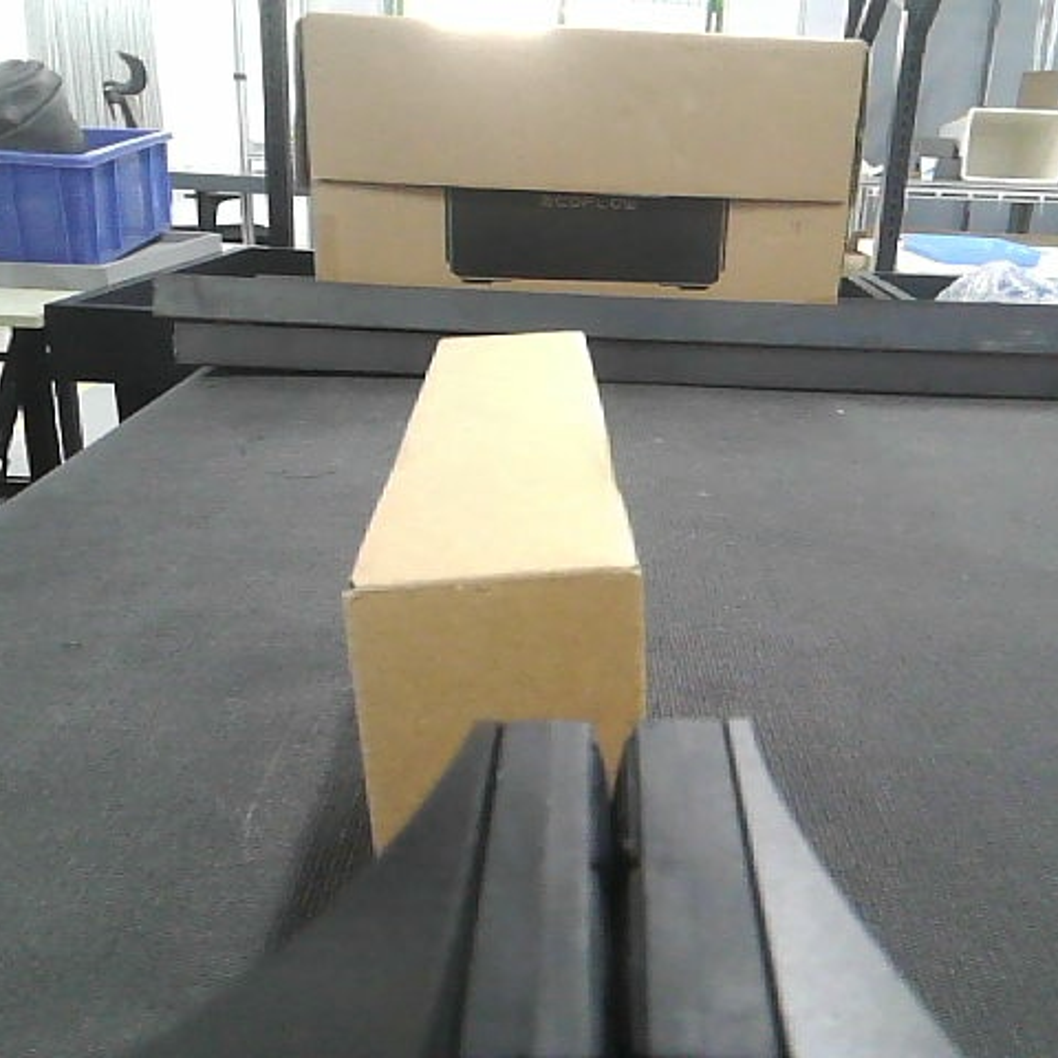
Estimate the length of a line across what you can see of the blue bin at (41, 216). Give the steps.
Real span ≈ 15.2 cm
Endpoints: (41, 153), (41, 263)
Span in the image = 263 − 153 = 110 px
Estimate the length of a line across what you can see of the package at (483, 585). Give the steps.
Real span ≈ 6.4 cm
Endpoints: (344, 604), (639, 566)
Span in the image = √((639 − 344)² + (604 − 566)²) = 297 px
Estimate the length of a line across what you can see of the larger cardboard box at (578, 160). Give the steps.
Real span ≈ 47.0 cm
Endpoints: (307, 147), (853, 174)
Span in the image = √((853 − 307)² + (174 − 147)²) = 547 px
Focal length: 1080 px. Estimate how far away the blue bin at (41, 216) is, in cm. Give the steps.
Depth = focal length × real span ÷ span in the image = 1080 × 15.2 ÷ 110 = 149.2 cm
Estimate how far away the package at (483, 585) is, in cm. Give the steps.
Depth = focal length × real span ÷ span in the image = 1080 × 6.4 ÷ 297 = 23.3 cm
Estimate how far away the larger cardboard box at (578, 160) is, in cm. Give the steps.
Depth = focal length × real span ÷ span in the image = 1080 × 47.0 ÷ 547 = 92.8 cm
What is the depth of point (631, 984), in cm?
7.7
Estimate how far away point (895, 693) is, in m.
0.472
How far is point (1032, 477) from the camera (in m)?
0.764
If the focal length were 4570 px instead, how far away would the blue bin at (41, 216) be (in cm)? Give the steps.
Depth = focal length × real span ÷ span in the image = 4570 × 15.2 ÷ 110 = 631.5 cm
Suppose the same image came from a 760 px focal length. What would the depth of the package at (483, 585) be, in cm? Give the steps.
Depth = focal length × real span ÷ span in the image = 760 × 6.4 ÷ 297 = 16.4 cm
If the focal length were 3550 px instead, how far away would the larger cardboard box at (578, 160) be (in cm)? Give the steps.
Depth = focal length × real span ÷ span in the image = 3550 × 47.0 ÷ 547 = 305.0 cm
